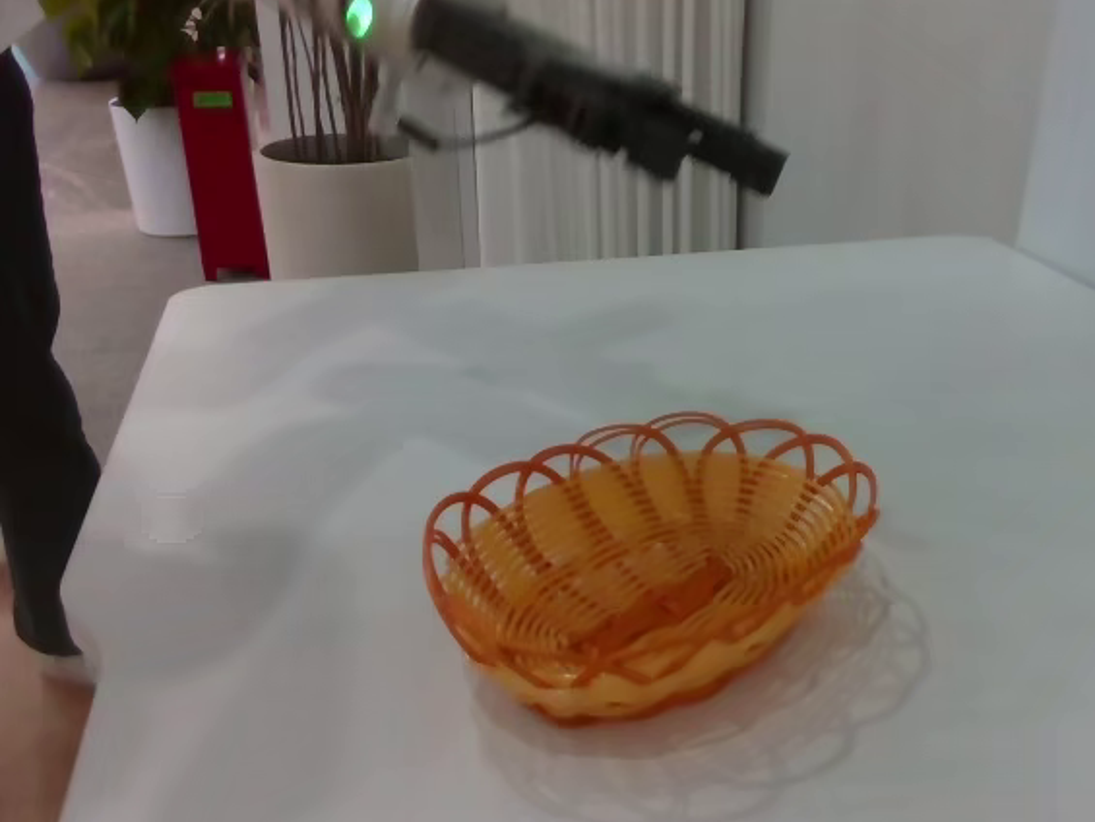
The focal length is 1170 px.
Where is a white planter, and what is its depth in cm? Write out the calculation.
Location: (152, 154)
Edge pixels: (144, 115), (166, 235)
Size in the image = sqrt((166 - 144)^2 + (235 - 115)^2) = 122 px
True size: about 32.8 cm
Depth = focal length * true size / size in the image = 1170 * 32.8 / 122 = 314.6 cm
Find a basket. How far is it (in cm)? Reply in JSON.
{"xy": [630, 574], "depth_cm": 45.4}
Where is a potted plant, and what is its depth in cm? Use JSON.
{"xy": [140, 24], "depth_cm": 273.4}
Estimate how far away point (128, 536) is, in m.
0.500
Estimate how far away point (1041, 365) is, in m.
0.669
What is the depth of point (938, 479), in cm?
53.9
